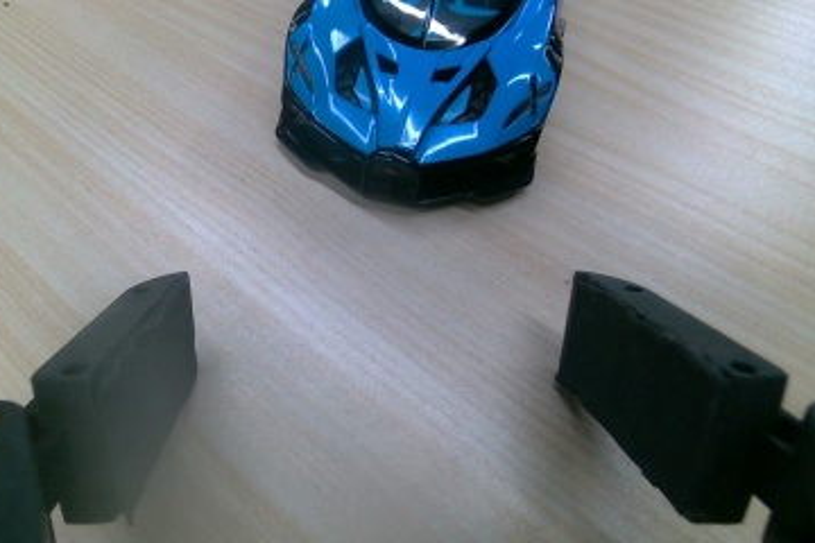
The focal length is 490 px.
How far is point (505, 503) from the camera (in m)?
0.09
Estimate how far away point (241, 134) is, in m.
0.14
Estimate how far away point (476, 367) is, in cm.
10.3
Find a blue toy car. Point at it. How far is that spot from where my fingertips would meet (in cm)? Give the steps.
Where the fingertips would meet: pixel (375, 299), depth ~ 11.2 cm
Blue toy car: pixel (422, 78), depth ~ 11.7 cm
Ahead = object depth - fingertip depth = 11.7 - 11.2 = 0.5 cm
Right of the fingertips ~ 1.2 cm
Down from the fingertips ~ -5.2 cm
Straight-line distance = sqrt(ahead**2 + right**2 + down**2) = sqrt(0.5**2 + 1.2**2 + (-5.2)**2) = 5.4 cm
